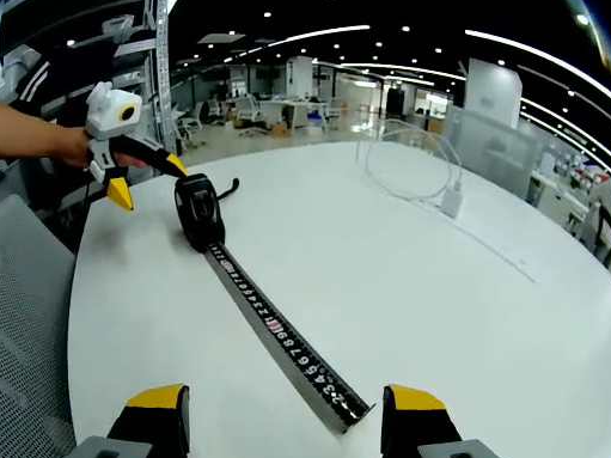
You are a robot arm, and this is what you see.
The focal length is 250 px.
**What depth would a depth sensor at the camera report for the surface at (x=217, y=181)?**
~19.2 inches

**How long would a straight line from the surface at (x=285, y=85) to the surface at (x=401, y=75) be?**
~107.0 inches

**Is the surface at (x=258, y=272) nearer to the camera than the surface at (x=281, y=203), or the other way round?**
the surface at (x=258, y=272)

